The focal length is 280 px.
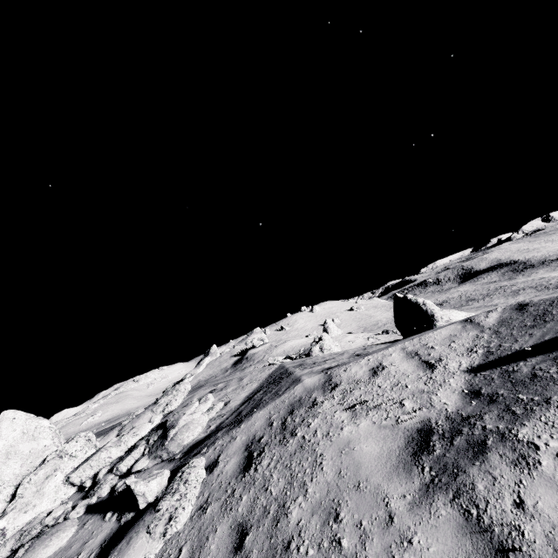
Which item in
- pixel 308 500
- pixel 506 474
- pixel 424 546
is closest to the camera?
pixel 424 546

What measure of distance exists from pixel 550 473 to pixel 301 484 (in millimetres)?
2941

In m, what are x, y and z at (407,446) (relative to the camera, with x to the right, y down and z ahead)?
(1.81, 2.37, 3.93)

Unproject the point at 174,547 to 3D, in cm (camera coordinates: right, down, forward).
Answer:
(-160, 413, 429)

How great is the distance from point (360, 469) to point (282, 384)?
15.0 feet

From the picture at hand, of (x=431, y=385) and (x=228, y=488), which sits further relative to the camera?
(x=431, y=385)

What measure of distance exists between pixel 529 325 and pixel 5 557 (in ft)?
41.9

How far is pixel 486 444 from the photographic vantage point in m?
3.38

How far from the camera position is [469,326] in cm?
716

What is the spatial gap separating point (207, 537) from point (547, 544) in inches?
162

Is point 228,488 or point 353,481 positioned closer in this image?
point 353,481

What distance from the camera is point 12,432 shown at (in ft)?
31.6

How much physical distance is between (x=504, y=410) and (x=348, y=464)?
2.25 m

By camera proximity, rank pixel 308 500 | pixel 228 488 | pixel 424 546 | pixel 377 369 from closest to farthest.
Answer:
pixel 424 546, pixel 308 500, pixel 228 488, pixel 377 369

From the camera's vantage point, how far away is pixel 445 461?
11.4 feet

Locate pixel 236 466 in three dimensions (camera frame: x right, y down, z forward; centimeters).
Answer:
(-80, 355, 530)

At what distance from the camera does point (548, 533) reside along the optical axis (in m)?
2.38

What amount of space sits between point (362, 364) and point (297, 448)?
2786 mm

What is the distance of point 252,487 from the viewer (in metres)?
4.57

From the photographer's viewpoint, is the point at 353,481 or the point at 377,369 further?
the point at 377,369

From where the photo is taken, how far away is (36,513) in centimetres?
741

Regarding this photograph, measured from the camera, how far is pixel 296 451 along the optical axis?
481 cm

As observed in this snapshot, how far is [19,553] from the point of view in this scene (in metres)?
5.93
